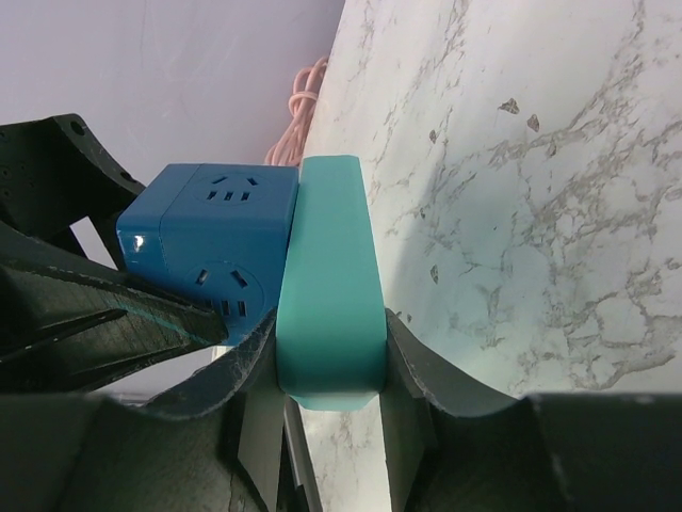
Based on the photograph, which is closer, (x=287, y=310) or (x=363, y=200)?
(x=287, y=310)

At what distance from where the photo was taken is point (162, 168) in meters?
0.55

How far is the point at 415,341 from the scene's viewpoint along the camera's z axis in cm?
10.7

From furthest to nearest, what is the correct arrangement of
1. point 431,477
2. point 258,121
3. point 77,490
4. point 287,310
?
1. point 258,121
2. point 287,310
3. point 431,477
4. point 77,490

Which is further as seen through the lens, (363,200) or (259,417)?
(363,200)

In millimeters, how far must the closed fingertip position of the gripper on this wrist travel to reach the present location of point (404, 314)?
113

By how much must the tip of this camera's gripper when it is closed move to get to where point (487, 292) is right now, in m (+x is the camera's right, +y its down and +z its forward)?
(0.070, -0.004, 0.041)

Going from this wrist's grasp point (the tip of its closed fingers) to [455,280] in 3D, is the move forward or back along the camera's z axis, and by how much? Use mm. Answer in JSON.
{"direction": "forward", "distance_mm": 63}

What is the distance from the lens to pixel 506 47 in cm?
20.2

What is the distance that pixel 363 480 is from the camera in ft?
0.88

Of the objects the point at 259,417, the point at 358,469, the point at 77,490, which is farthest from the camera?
the point at 358,469

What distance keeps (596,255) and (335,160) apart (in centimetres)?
12.5

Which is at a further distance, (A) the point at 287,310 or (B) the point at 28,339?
(B) the point at 28,339

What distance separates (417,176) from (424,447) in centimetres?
21.0

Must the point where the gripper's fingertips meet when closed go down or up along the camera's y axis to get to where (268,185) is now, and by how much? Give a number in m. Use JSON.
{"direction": "up", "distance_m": 0.050}

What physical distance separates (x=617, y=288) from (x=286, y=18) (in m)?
0.50

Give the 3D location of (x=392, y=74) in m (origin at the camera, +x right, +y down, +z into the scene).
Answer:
(0.041, -0.140, 0.319)

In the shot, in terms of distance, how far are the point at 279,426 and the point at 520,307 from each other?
4.31 inches

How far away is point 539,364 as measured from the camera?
158 millimetres

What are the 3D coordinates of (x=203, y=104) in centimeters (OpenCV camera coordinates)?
(-17.2, -19.4, 52.6)

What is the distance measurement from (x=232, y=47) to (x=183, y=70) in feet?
0.22

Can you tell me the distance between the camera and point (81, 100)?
0.49m

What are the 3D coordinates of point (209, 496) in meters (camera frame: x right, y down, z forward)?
(-0.020, 0.037, 0.063)

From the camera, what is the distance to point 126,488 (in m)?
0.04

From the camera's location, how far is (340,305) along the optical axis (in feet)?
0.39

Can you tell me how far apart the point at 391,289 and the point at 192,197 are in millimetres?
152

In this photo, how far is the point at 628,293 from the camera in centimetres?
13.1
